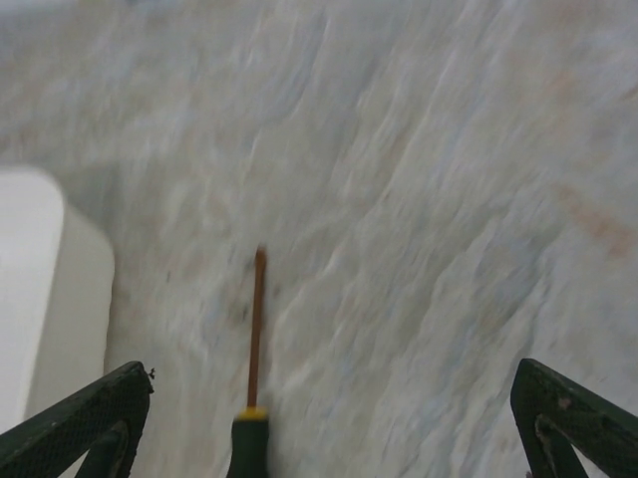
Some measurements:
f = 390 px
distance from camera to the shallow white plastic bin at (56,259)? In cm, please.

19.2

the 3d offset from hand to the screwdriver in hand frame
In cm, please. Count left and down and forward as positive.

(3.7, 9.4, 5.9)

Operator question: is the shallow white plastic bin at (56,259) to the gripper's left in this view? Return a boolean.

true

